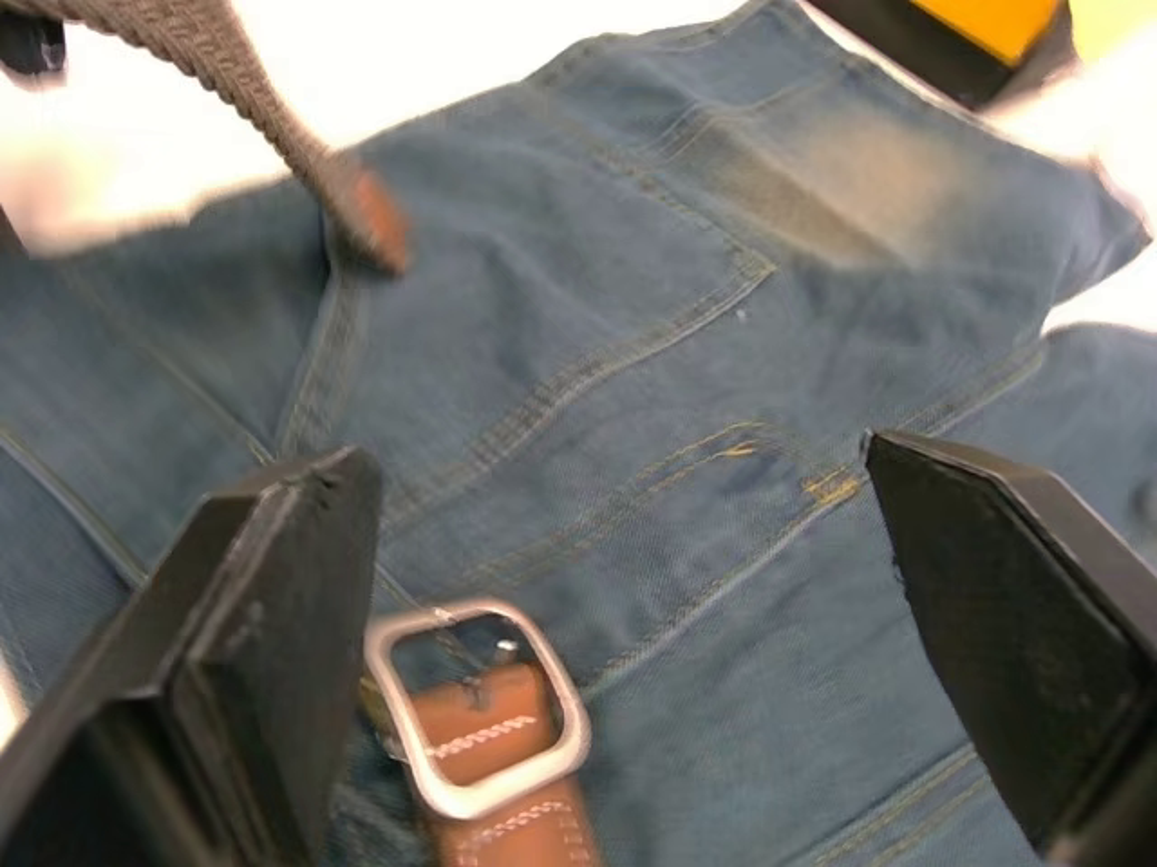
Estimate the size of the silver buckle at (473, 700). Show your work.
Real size ~ 4.4 cm
Edges: (397, 731), (563, 665)
Size in pixels = sqrt((563 - 397)**2 + (731 - 665)**2) = 179 px
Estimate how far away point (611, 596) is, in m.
0.206
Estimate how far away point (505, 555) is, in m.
0.210
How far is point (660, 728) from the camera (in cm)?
18.4
